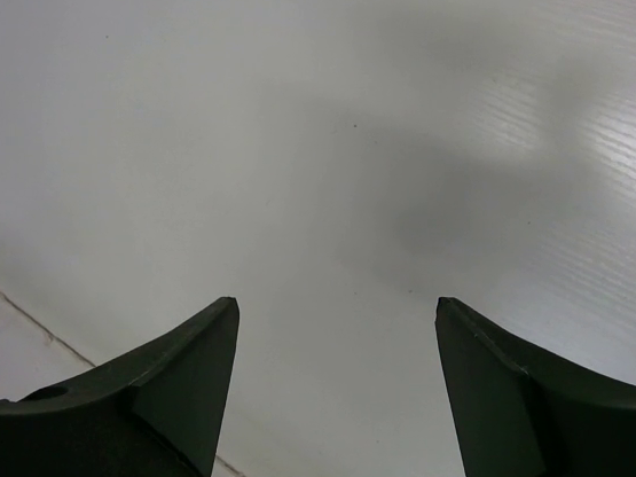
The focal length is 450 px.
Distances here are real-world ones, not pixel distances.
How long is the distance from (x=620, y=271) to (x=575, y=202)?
0.152ft

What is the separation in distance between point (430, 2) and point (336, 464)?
35.0 centimetres

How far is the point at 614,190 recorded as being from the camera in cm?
23.6

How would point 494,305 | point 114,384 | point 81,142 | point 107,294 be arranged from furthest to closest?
point 107,294 → point 81,142 → point 494,305 → point 114,384

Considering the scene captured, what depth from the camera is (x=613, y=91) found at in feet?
0.742

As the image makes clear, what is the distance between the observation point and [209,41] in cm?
33.5

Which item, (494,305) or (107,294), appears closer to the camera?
(494,305)

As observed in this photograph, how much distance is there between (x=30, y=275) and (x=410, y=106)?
0.460m

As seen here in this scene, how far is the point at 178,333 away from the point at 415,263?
21.2 centimetres

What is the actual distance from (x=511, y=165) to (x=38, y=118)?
429 millimetres

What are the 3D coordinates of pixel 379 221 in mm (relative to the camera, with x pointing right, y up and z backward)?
(42, 11, -305)

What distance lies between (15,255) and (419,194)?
1.526ft

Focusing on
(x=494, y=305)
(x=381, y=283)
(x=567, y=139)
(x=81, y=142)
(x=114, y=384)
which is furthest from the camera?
(x=81, y=142)

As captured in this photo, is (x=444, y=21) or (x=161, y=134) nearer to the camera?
(x=444, y=21)

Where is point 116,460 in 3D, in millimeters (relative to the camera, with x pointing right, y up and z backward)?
(-31, -34, -71)

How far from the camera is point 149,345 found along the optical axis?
0.104 meters

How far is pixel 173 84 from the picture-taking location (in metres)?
0.359

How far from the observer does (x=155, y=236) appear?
1.336 feet

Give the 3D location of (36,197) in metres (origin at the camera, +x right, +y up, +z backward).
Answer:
(-0.288, 0.042, -0.475)

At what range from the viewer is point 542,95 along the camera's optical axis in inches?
9.54

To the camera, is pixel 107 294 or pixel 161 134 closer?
pixel 161 134

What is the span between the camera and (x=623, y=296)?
9.66 inches

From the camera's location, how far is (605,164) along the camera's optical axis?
23.5 cm
